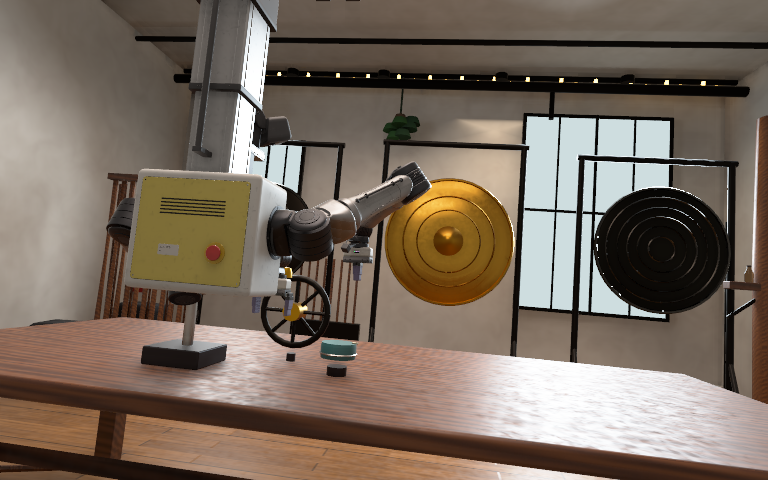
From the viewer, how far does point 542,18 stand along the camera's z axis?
507.3 centimetres

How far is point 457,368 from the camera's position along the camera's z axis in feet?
6.161

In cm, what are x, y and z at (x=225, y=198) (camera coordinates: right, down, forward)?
(-35.0, -9.2, 99.2)

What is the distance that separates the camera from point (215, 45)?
1064mm

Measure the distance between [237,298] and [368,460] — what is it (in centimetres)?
470.6

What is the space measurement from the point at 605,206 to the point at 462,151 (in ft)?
7.088

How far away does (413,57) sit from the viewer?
618.4cm

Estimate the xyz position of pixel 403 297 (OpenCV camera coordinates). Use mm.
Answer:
(289, 851, 6658)

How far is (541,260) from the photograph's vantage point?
249.93 inches

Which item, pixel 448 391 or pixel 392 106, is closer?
pixel 448 391

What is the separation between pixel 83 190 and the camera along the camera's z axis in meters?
5.376

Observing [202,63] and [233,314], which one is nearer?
[202,63]

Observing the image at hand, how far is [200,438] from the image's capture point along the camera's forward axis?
2965 mm

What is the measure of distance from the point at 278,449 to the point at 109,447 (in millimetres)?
952

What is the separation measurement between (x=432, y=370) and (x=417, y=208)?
3.567 metres

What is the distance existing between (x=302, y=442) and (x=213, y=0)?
2786 millimetres

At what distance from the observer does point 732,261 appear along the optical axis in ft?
15.545

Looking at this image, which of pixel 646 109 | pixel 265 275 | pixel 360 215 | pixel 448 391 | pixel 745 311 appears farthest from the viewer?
pixel 646 109

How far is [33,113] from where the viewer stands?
15.311 feet

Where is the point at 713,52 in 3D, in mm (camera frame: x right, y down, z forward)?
(4002, -2277, 5463)

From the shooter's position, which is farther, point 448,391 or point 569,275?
point 569,275

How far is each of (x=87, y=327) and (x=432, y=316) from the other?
16.270ft

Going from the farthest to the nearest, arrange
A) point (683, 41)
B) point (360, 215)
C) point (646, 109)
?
point (646, 109), point (683, 41), point (360, 215)
